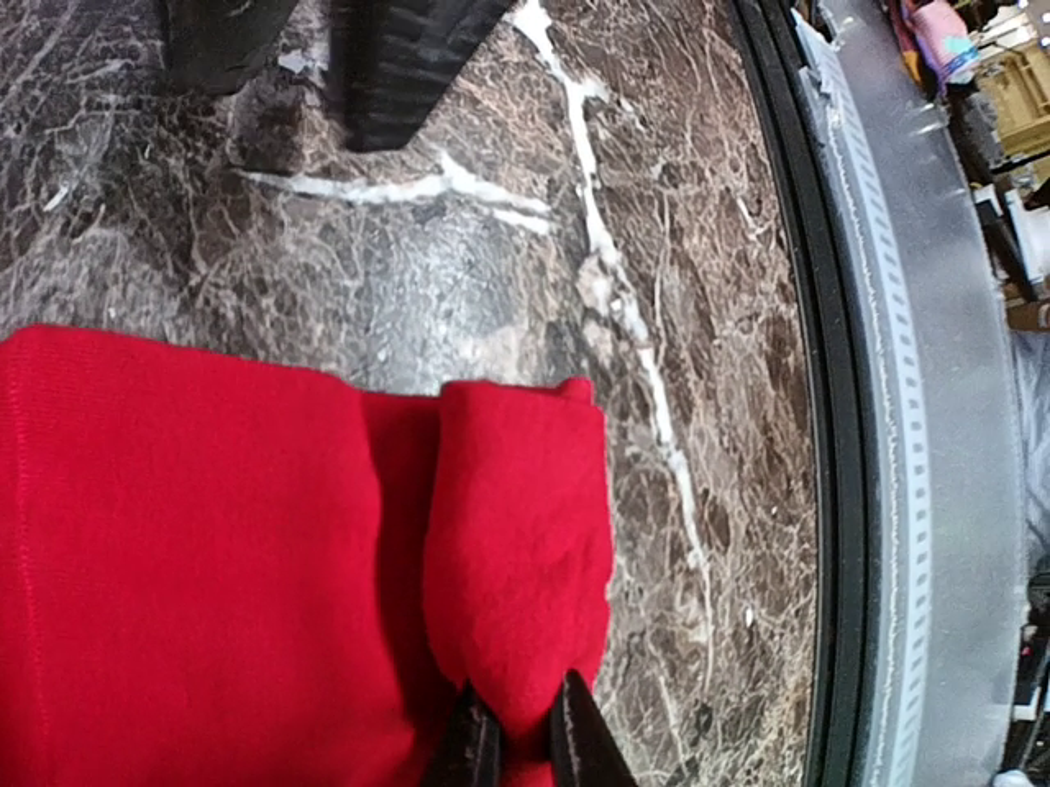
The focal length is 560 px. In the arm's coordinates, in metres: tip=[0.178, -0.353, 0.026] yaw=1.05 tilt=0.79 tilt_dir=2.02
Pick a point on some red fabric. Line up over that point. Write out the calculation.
Red fabric: at (227, 525)
Going straight down, the gripper lands at: (484, 670)
Error right in the image ≈ -0.049 m
Error up in the image ≈ 0.029 m
Image right, in the arm's axes = (cos(yaw), sin(yaw)) = (cos(1.05), sin(1.05)) = (0.498, 0.867)
Image up, in the arm's axes = (-sin(yaw), cos(yaw)) = (-0.867, 0.498)
Move = error right × image right + error up × image up = -0.049 × (0.498, 0.867) + 0.029 × (-0.867, 0.498) = (-0.050, -0.028) m
New position = tip + move = (0.178, -0.353) + (-0.050, -0.028) = (0.128, -0.381) m
Distance to move = √((-0.050)² + (-0.028)²) = 0.057 m
Already lined up (within 0.02 m)? 0.057 ≥ 0.02, so no
